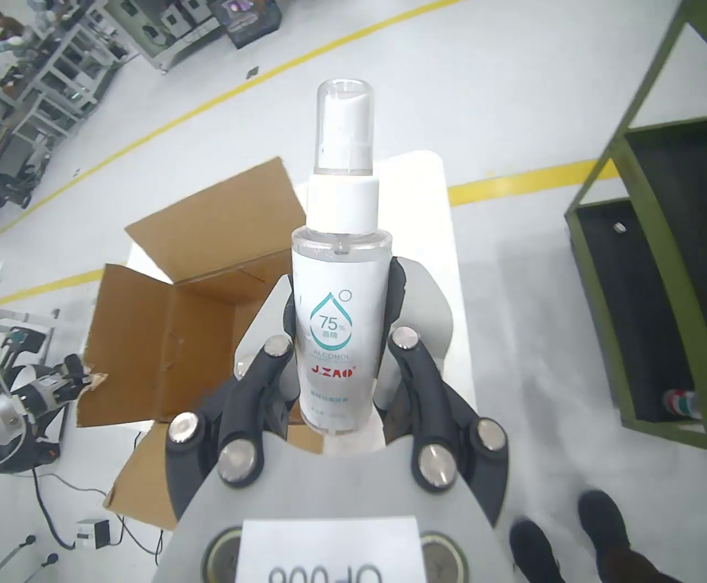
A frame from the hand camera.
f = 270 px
Now determine: point <289, 12> or point <122, 256>, which is farther from the camera?
Point <289, 12>.

Q: distance between point <289, 12> and point <427, 92>?
1.94 m.

which is deeper point <399, 35> or point <136, 395>
Point <399, 35>.

Please compare point <425, 96> and point <467, 155> and say which is nearer to the camera.
Point <467, 155>.

how far between point <399, 35> and point <467, 155>
1.15 m.

Distance of point <136, 395> relative to point <425, 96>?
1.71 m.

